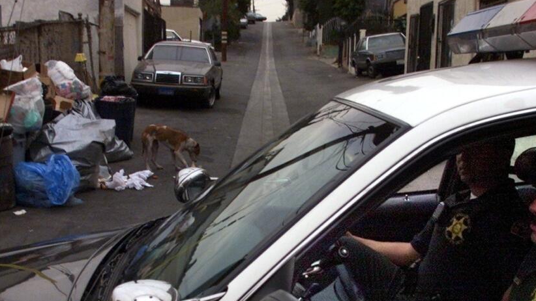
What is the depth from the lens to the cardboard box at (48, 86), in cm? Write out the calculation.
Opposite edges: (45, 75), (51, 99)
Actual size across the view ≈ 33.1 cm
Apparent size = √((51 - 45)² + (99 - 75)²) = 25 px
Focal length ≈ 780 px
Distance = focal length · actual size / apparent size = 780 · 33.1 / 25 = 1032.7 cm
